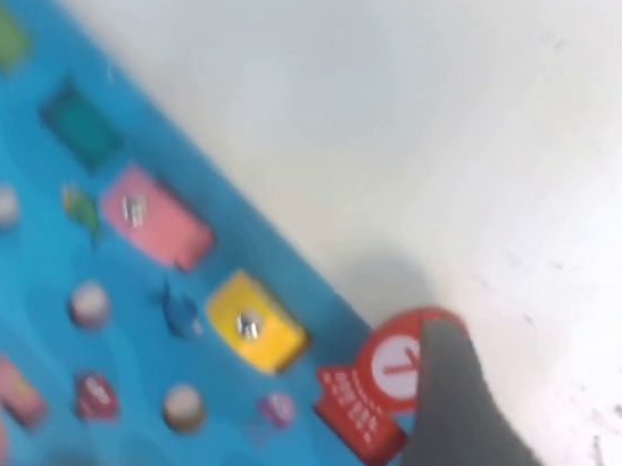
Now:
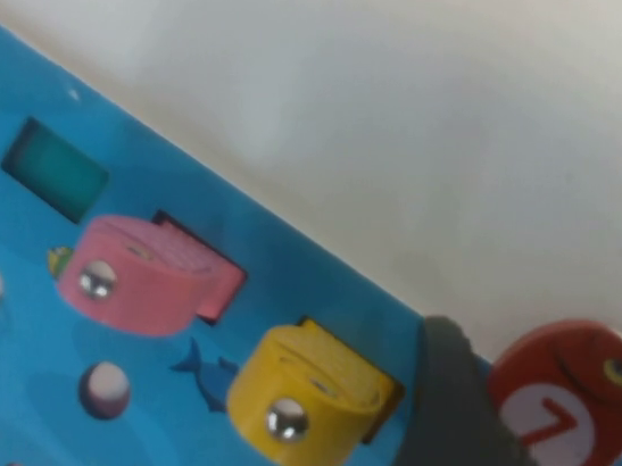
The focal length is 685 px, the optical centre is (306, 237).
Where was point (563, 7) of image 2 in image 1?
[480, 98]
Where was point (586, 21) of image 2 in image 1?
[493, 111]
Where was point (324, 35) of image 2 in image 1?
[315, 75]
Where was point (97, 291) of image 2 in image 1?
[130, 210]
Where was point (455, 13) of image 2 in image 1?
[409, 83]
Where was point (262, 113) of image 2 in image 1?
[257, 118]
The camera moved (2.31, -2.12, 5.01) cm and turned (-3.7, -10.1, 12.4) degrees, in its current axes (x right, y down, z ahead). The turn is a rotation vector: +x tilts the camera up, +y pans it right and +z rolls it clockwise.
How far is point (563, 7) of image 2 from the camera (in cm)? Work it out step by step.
In image 1: (480, 98)
Lens distortion: small
Corrected for the turn = (480, 98) rotated by (3.7, 10.1, -12.4) degrees = (577, -9)
Parallax in y = -9 − 7 = -16 px
Pixels from centre = -9 − 237 = -246 px
Depth = (focal length × move down − pixels from centre × move ahead) / parallax = (685 × (-2.12) − (-246) × 5.01) / (-16) = (-1452.2 − (-1232.46)) / (-16) = -219.74 / (-16) = 13.7 cm
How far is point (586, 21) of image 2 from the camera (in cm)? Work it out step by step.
In image 1: (493, 111)
Lens distortion: small
Corrected for the turn = (493, 111) rotated by (3.7, 10.1, -12.4) degrees = (594, 1)
Parallax in y = 1 − 21 = -20 px
Pixels from centre = 1 − 237 = -236 px
Depth = (focal length × move down − pixels from centre × move ahead) / parallax = (685 × (-2.12) − (-236) × 5.01) / (-20) = (-1452.2 − (-1182.36)) / (-20) = -269.84 / (-20) = 13.5 cm
